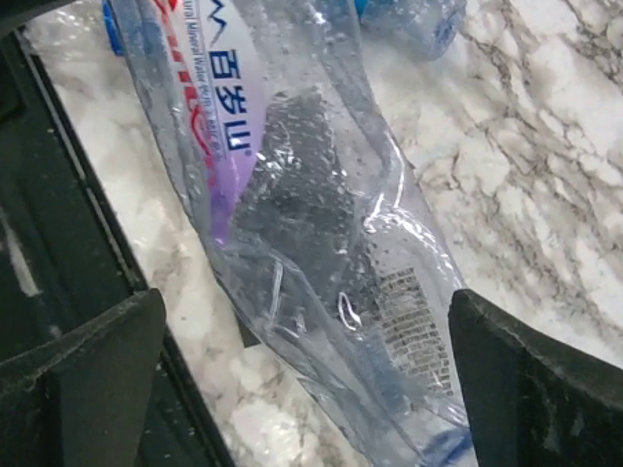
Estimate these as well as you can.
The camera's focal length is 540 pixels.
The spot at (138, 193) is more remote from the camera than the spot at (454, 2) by 6.8 cm.
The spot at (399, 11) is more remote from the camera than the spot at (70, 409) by 24.6 cm.
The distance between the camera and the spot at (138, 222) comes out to 40.5 cm.
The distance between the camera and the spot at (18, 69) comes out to 42.2 cm.
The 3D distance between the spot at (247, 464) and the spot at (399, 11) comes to 32.5 cm.
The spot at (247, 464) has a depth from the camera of 38.1 cm.
